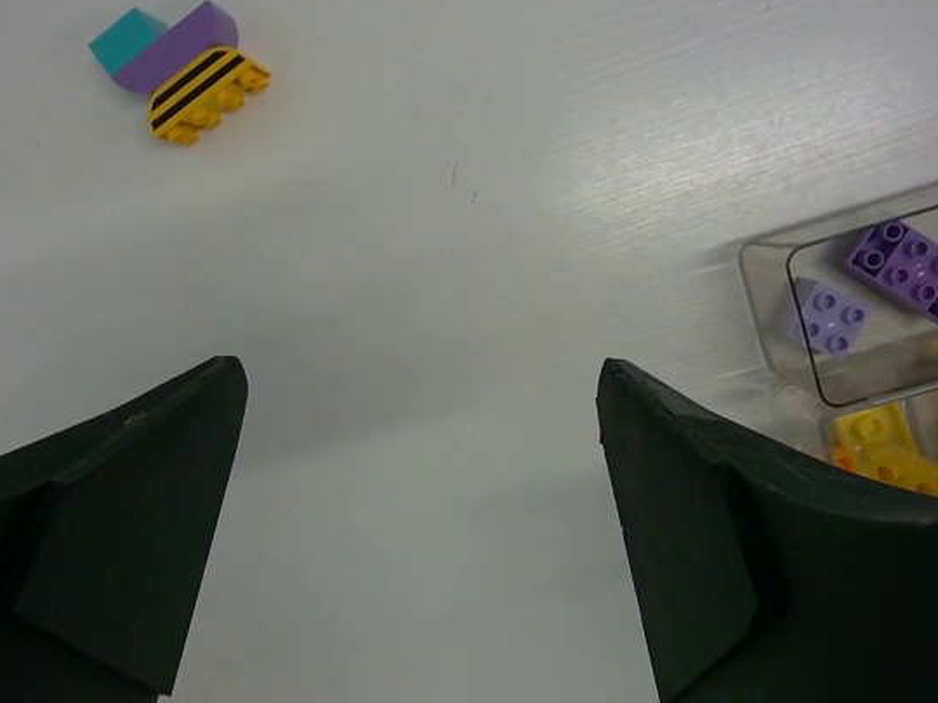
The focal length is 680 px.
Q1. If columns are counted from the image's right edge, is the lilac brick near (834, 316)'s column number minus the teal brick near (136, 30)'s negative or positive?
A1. Negative

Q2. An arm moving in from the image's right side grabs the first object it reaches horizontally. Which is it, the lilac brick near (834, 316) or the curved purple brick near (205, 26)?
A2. The lilac brick

